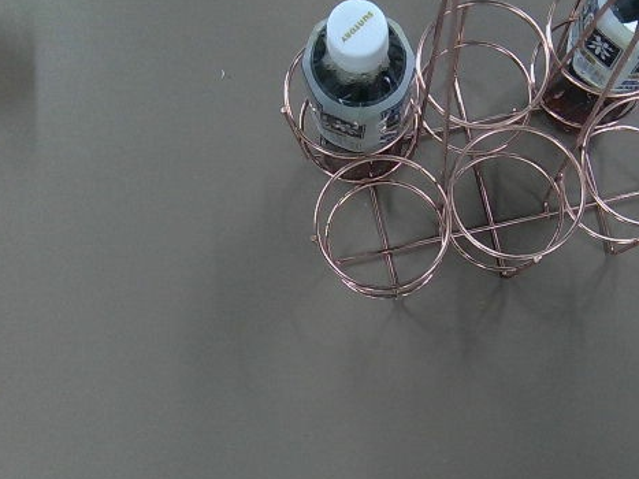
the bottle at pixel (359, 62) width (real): 5.8 centimeters
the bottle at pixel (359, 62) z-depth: 31.0 centimeters
